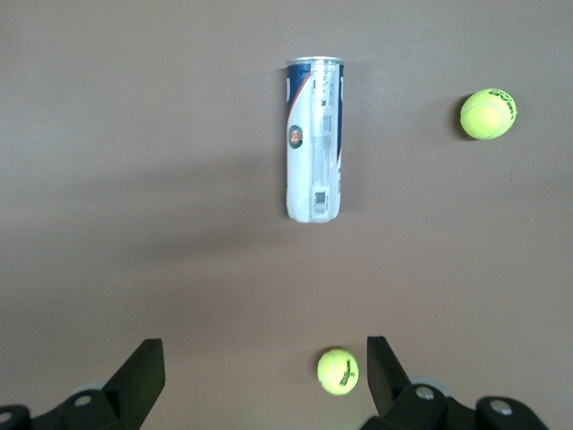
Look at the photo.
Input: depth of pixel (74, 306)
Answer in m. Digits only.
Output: 0.570
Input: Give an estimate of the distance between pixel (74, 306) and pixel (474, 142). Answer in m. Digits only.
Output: 0.682
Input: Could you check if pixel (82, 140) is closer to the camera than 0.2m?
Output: No
